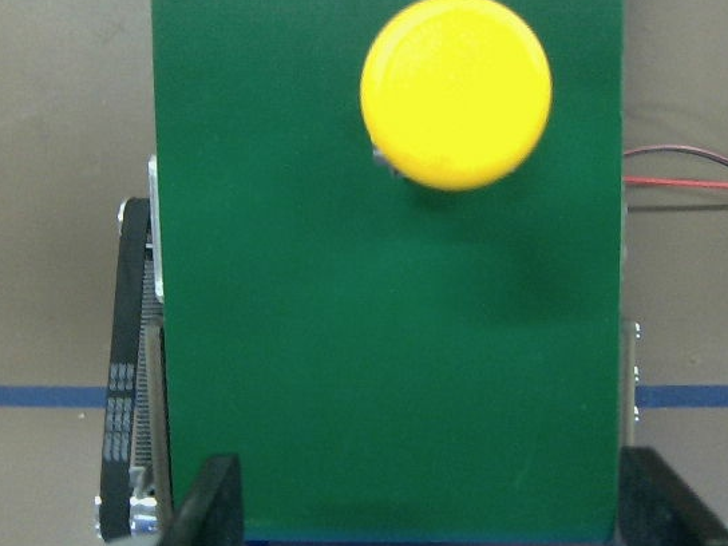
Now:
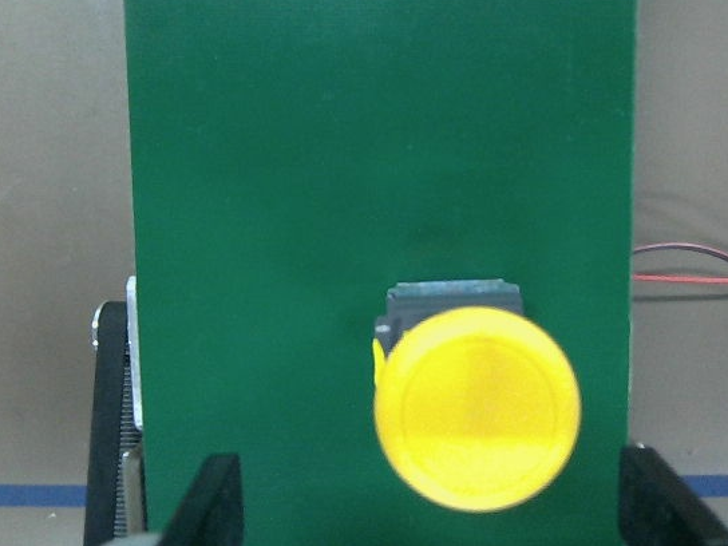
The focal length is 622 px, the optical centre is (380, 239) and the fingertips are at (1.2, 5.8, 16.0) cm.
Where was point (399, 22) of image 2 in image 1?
out of view
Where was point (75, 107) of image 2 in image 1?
[105, 25]
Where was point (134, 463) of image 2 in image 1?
[155, 329]
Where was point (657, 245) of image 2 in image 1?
[656, 147]
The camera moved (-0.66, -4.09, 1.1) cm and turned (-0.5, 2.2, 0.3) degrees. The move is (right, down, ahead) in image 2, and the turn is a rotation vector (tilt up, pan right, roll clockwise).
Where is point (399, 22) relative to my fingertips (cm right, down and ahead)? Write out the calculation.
Match in image 1: out of view, so can't triangulate
Estimated depth: about 17.9 cm
Right of the camera = (x - centre x) * depth / focal length = (399 - 380) * 17.9 / 622 = 0.5 cm
Down from the camera = (y - centre y) * depth / focal length = (22 - 239) * 17.9 / 622 = -6.2 cm
Offset = (right, down, depth) - fingertips = (0.5, -6.2, 17.9) - (1.2, 5.8, 16.0) = (-0.7, -12.0, 1.9) cm
Would the fingertips close on that exact spot? no
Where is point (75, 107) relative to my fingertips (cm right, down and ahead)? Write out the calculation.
Match in image 1: (105, 25)
Lens distortion: small
Corrected for the turn = (105, 25) rotated by (0.5, -2.2, -0.3) degrees = (74, 17)
Parallax in y = 17 - 107 = -90 px
Pixels from centre = 17 - 239 = -222 px
Depth = (focal length * move down - pixels from centre * move ahead) / parallax = (622 * (-4.09) - (-222) * 1.1) / (-90) = (-2543.98 - (-244.2)) / (-90) = -2299.78 / (-90) = 25.6 cm
Right of the camera = (x - centre x) * depth / focal length = (75 - 380) * 25.6 / 622 = -12.6 cm
Down from the camera = (y - centre y) * depth / focal length = (107 - 239) * 25.6 / 622 = -5.4 cm
Offset = (right, down, depth) - fingertips = (-12.6, -5.4, 25.6) - (1.2, 5.8, 16.0) = (-13.8, -11.2, 9.6) cm
Would the fingertips close on that exact spot? no
